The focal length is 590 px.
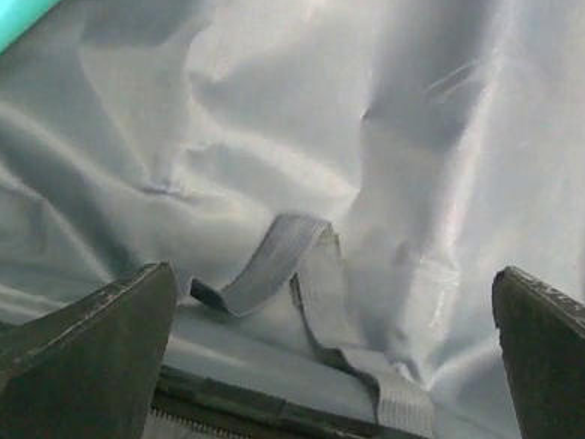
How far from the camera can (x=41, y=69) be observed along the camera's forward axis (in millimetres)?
296

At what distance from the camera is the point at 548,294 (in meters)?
0.117

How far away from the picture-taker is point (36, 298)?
0.240 meters

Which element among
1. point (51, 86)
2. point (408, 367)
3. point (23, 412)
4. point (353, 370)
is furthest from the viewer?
point (51, 86)

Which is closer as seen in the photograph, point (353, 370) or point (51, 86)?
point (353, 370)

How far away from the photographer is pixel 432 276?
0.274m

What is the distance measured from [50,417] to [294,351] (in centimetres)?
19.5

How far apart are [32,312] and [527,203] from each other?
225mm

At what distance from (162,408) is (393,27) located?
0.661 feet

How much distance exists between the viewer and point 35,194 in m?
0.306

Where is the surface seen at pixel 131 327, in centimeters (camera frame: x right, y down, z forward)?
(-3.3, 2.2, 12.3)

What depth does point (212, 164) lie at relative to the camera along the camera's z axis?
28.8cm

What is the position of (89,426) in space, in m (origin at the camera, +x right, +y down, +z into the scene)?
(-0.035, 0.036, 0.104)

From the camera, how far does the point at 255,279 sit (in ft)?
0.928

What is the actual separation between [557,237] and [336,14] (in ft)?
0.517

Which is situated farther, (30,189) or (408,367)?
(30,189)

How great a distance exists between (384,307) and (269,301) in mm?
55

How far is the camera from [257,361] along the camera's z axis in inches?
9.20

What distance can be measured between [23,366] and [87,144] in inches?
9.33

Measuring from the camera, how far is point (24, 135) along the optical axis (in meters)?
0.302

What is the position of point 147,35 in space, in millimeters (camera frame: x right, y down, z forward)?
(-74, -95, 303)

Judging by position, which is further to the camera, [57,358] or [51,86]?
[51,86]

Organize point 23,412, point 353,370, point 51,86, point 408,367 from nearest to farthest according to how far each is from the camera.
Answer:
point 23,412 < point 353,370 < point 408,367 < point 51,86
